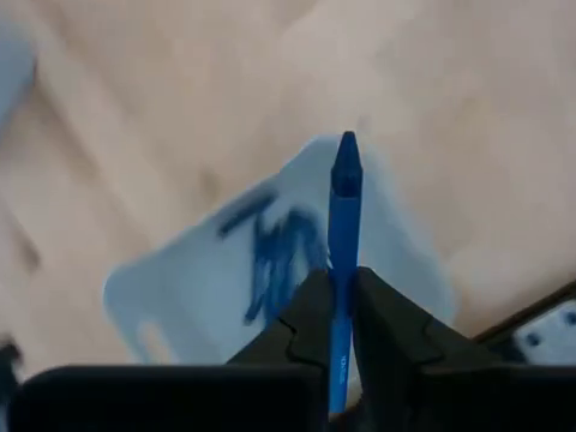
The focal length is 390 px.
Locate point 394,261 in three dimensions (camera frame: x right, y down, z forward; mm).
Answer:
(83, 35, 301)

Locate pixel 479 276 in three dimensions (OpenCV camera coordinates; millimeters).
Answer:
(147, 47, 292)

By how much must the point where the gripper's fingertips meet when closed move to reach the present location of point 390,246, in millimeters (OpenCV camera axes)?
(66, 5, 192)

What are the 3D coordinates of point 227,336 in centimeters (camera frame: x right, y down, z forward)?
(-5.1, 10.2, 32.9)

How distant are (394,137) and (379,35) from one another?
7.7cm

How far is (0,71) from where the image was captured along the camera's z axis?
0.297m

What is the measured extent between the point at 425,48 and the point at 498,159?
99 mm

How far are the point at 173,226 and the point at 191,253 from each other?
0.028 metres

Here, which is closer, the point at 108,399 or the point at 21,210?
the point at 108,399

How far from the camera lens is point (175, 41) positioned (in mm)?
313

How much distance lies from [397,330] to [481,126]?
0.263m

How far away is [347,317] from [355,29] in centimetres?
25.8

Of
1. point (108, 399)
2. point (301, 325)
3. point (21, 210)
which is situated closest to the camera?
point (108, 399)

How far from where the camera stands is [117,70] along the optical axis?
32.3 cm

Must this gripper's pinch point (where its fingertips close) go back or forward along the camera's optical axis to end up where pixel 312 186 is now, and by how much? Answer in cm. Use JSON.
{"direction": "forward", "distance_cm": 19.7}

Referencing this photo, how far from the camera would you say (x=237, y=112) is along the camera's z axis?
31.0 centimetres

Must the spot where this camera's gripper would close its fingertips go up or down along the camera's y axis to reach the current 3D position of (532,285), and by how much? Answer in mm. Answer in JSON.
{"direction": "down", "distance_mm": 34}

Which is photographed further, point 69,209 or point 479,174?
point 69,209

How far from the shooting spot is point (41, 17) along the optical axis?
328mm

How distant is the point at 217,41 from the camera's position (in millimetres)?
307

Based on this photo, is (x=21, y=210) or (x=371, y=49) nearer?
(x=371, y=49)

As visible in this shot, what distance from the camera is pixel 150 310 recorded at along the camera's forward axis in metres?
0.338

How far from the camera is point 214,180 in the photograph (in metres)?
0.318

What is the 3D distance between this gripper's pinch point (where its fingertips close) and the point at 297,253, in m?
0.205

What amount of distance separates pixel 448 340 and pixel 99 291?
0.343 m

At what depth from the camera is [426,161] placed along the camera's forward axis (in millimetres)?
291

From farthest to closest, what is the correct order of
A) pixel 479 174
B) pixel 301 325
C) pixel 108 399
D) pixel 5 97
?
pixel 5 97 > pixel 479 174 > pixel 301 325 > pixel 108 399
